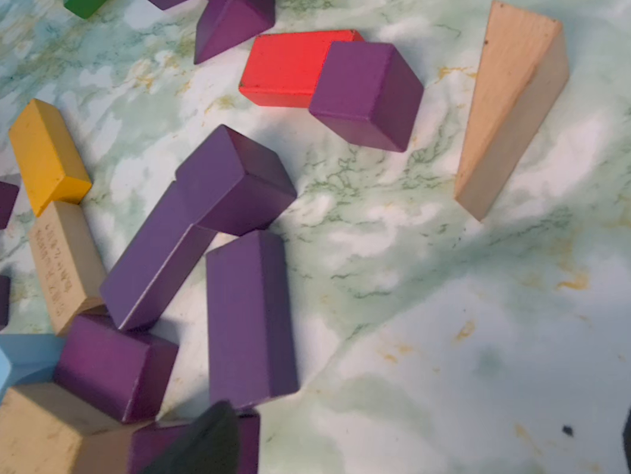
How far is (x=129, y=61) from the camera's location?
289 mm

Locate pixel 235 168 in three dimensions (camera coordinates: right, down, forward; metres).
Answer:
(-0.028, -0.025, 0.165)

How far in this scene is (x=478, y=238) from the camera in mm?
131

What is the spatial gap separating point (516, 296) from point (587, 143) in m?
0.054

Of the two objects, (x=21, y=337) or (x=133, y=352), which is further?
(x=21, y=337)

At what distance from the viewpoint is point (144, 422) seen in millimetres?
198

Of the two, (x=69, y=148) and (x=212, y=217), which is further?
(x=69, y=148)

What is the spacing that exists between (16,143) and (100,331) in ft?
0.531

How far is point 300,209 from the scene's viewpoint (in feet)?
0.596

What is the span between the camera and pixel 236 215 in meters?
0.176

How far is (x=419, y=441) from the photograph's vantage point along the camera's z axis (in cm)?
13.2

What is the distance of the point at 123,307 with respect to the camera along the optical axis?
21.0 cm

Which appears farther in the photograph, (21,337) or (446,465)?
(21,337)

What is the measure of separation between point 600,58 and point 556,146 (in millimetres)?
34

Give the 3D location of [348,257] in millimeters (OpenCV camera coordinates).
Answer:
(15, 7, 162)

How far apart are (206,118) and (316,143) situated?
0.079 m

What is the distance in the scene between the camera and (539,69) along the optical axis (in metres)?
0.102

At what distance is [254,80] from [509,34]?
12.2 centimetres

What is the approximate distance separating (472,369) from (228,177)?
0.111m

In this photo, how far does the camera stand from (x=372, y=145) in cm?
16.0

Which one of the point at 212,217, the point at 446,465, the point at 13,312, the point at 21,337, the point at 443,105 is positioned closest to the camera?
the point at 446,465

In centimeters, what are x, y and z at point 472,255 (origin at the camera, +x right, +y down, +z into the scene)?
(5.5, 0.6, 13.2)

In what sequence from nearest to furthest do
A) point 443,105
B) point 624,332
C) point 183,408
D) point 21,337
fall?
point 624,332 → point 443,105 → point 183,408 → point 21,337
